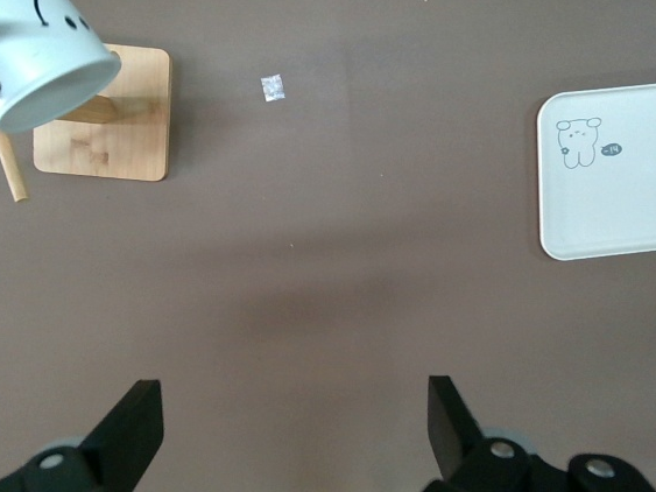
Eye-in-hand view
For alignment with the mug, how should the TCP move sideways and vertically in the tool frame? Left 172mm, up 148mm
remaining end effector advance to the mug? 122mm
